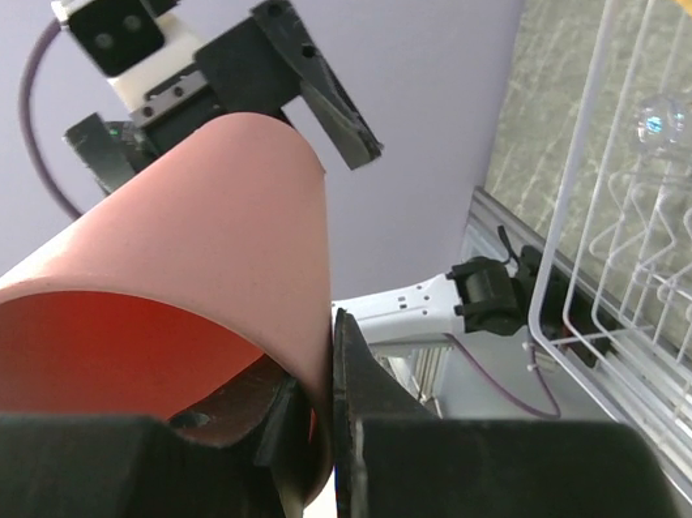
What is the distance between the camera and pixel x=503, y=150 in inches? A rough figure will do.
approx. 32 inches
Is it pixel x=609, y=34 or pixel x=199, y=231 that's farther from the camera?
pixel x=609, y=34
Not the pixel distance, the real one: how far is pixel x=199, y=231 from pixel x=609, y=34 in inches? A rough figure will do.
approx. 18 inches
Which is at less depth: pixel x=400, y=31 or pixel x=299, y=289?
pixel x=299, y=289
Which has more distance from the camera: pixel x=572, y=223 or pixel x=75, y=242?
pixel x=572, y=223
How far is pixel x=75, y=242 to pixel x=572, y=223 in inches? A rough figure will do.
approx. 25 inches
